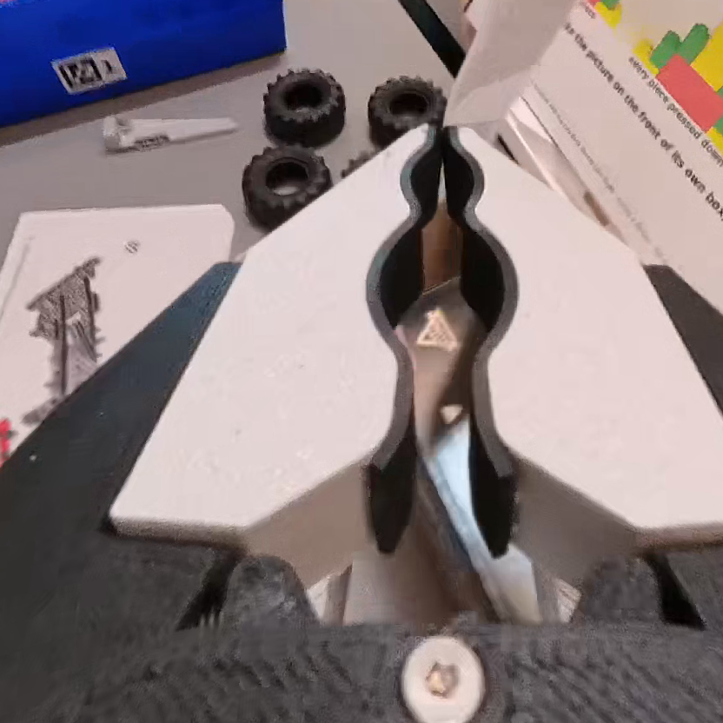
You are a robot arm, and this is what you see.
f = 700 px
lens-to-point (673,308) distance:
3 inches.
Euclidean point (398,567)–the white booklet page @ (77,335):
9 inches.
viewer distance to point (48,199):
18 inches.
